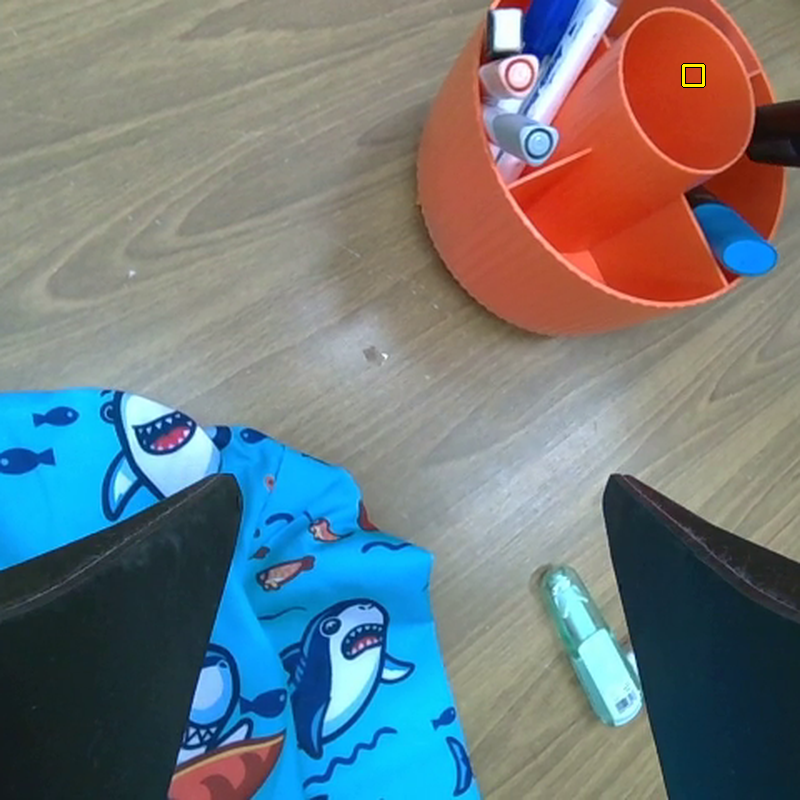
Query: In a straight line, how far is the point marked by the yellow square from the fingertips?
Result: Approximately 21.3 centimetres.
